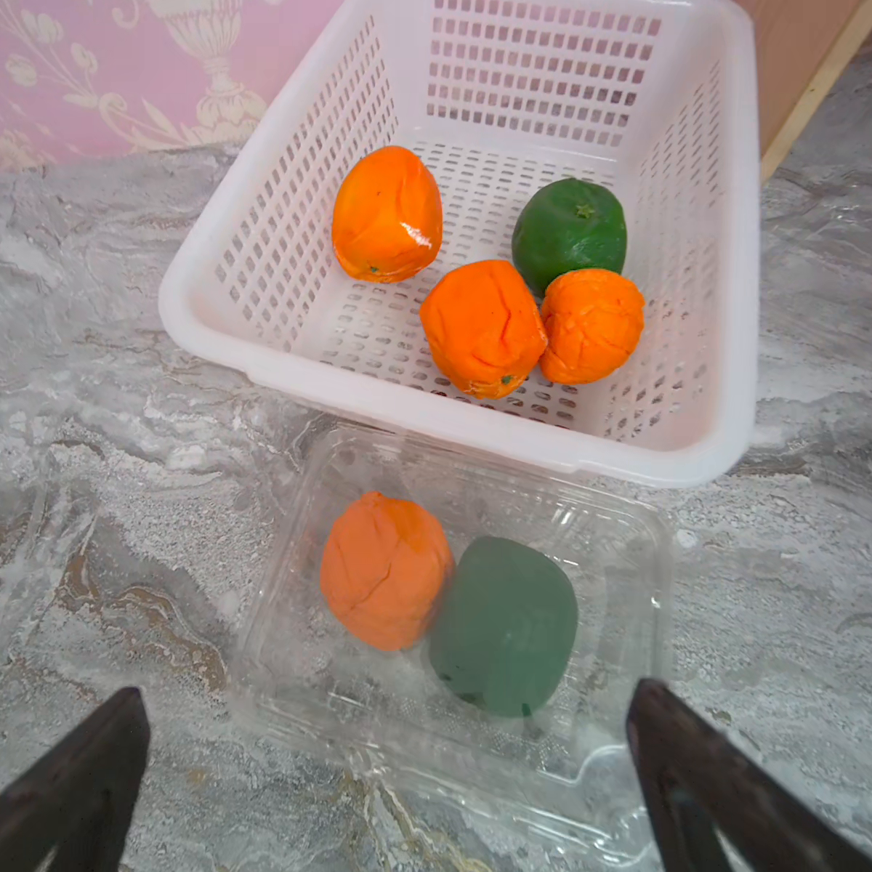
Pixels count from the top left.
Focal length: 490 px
(1) With x increasing to the right across the image, is the x-coordinate of the green fruit near (572, 231) less than that of the large orange near (388, 213)? Return JSON.
Solution: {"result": "no"}
(2) Moving the center of a region of interest from the large orange near (388, 213) over to the green fruit near (572, 231), is the horizontal move to the right or left? Return JSON.
Solution: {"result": "right"}
(3) Which side should I shove the white basket near (606, 92) from, right or left, so it slides out of the frame across the closer side edge? Return JSON.
Solution: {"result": "left"}
(4) Of right or left, which half of the picture lacks the part of the white basket near (606, 92)? Return JSON.
Solution: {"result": "left"}
